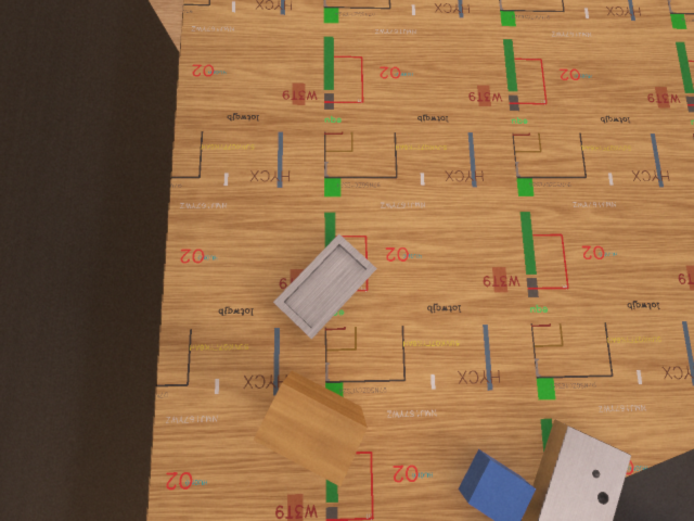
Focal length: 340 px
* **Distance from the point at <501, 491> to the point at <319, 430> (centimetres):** 16 centimeters
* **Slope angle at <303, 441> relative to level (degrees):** 0 deg
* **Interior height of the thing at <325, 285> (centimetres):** 1 centimeter
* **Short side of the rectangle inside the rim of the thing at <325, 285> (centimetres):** 3 centimeters
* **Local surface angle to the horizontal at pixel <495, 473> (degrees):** 0 deg
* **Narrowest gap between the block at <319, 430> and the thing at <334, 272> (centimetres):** 3 centimeters
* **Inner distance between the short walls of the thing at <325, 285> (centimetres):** 7 centimeters
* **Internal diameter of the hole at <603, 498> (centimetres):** 1 centimeter
